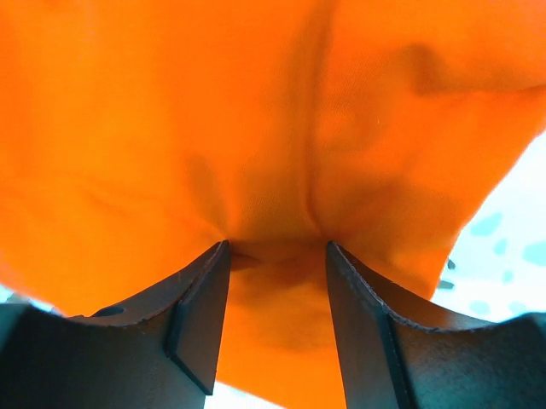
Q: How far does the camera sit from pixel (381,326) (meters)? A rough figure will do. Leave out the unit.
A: 0.07
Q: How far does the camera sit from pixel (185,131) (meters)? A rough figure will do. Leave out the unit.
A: 0.13
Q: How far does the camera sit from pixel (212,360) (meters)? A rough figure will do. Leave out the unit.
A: 0.12
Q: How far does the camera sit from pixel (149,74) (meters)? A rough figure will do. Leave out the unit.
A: 0.12
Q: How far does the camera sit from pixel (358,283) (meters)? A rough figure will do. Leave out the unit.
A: 0.10
